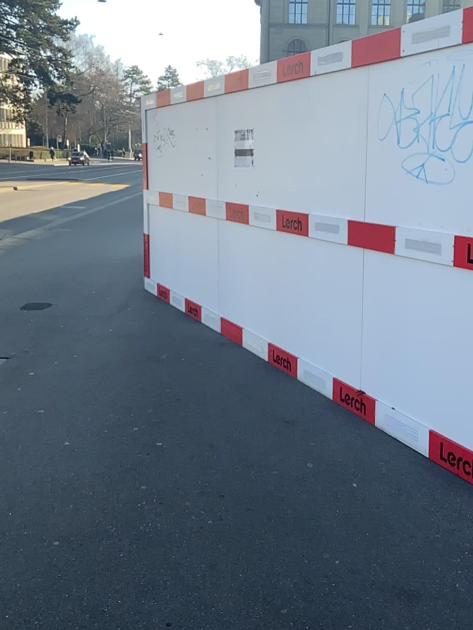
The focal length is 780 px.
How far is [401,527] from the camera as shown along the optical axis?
10.6 feet

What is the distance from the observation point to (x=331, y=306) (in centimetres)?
479

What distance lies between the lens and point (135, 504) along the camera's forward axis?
3482 millimetres

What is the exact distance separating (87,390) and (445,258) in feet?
7.86

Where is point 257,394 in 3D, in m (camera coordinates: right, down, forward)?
(0.13, 0.49, 4.85)

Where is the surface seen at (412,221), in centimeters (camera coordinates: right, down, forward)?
(89, -47, 393)

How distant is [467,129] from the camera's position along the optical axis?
3.44 meters

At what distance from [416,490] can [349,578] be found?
0.85 m

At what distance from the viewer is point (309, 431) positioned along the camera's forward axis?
4296 millimetres

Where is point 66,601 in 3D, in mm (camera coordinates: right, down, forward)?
(-580, 973, 2747)

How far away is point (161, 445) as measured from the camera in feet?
13.5

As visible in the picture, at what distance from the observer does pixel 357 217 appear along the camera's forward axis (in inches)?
174

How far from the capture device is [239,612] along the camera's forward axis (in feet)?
8.70

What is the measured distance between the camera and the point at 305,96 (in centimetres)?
482
